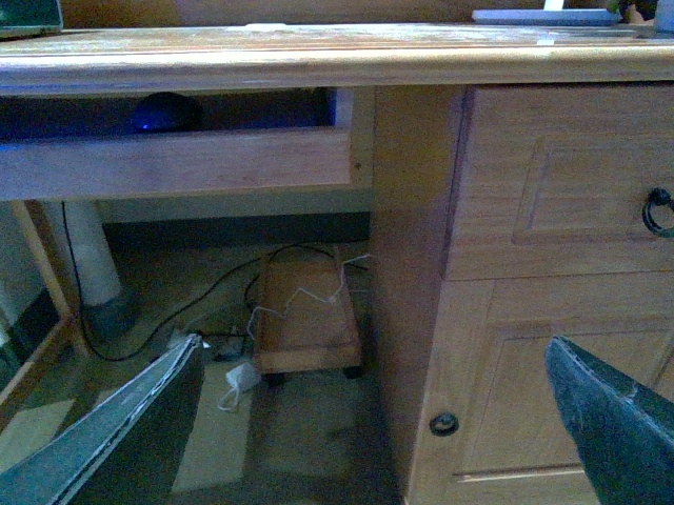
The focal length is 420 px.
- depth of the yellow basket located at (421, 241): not found
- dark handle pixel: (657, 209)
